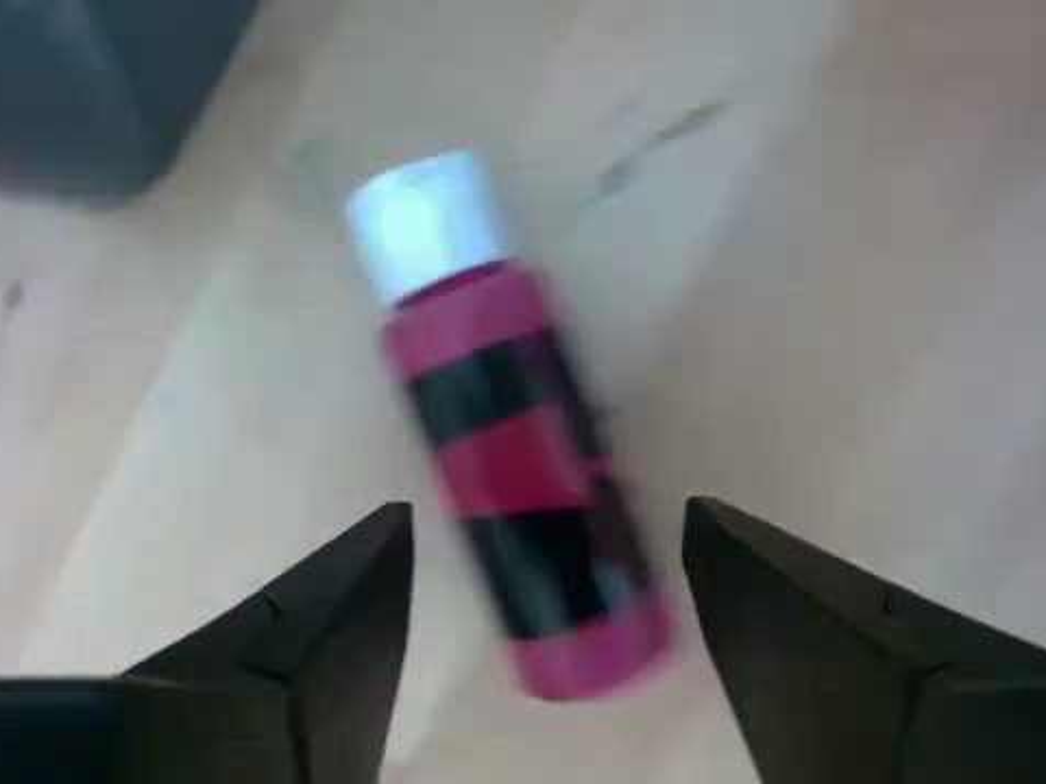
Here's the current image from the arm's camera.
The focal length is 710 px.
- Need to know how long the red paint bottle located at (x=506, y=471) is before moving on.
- roughly 4.3 in
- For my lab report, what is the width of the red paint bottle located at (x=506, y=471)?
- roughly 1.2 in
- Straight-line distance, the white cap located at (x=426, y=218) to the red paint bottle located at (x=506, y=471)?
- roughly 2.0 in
